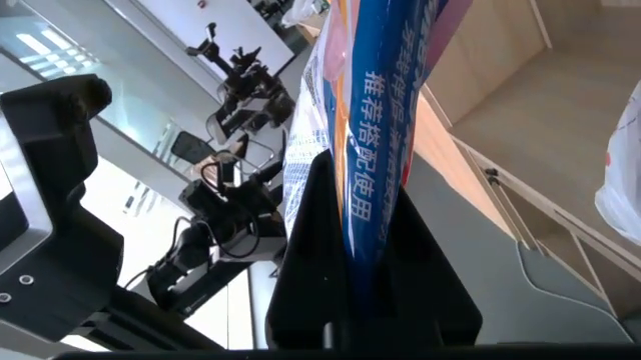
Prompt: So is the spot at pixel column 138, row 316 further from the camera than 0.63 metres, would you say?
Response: no

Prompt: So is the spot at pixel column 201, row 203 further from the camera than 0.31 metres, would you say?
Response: yes

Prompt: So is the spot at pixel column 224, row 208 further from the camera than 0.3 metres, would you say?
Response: yes

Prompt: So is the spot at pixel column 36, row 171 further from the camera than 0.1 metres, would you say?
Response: yes

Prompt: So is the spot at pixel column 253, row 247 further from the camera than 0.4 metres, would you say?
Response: yes

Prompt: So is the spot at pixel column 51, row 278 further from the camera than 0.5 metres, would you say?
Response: no

